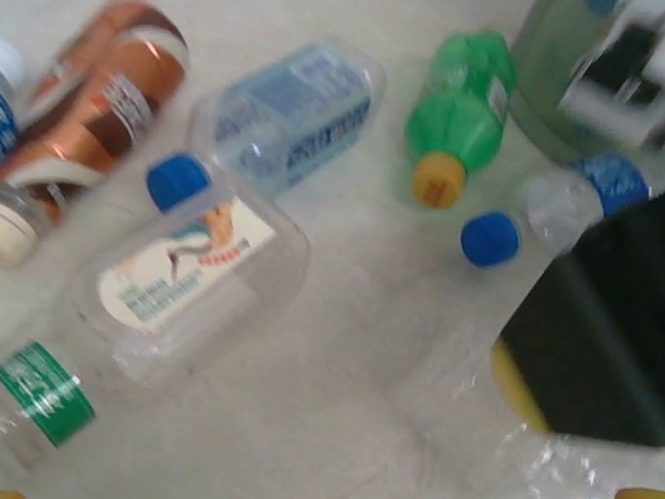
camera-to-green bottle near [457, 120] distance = 34.2 cm.
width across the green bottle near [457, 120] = 5.5 cm.
